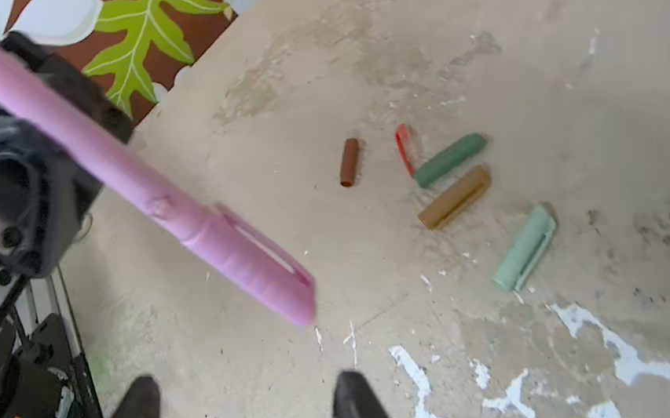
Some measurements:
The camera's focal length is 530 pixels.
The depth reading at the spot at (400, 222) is 436 millimeters.
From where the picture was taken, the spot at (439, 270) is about 406 millimeters away.
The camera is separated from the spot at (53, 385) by 479 millimeters.
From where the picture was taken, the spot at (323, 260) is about 451 millimeters away.
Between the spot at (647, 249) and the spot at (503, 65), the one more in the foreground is the spot at (647, 249).
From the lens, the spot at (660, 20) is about 418 millimeters away.
